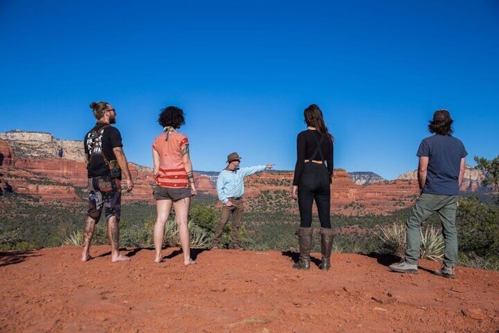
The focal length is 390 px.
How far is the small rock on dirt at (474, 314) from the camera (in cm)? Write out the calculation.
Opposite edges: (461, 311), (485, 315)
Real size ~ 22.1 cm
Apparent size = sqrt((485 - 461)**2 + (315 - 311)**2) = 24 px
Depth = focal length * real size / apparent size = 390 * 22.1 / 24 = 359.1 cm
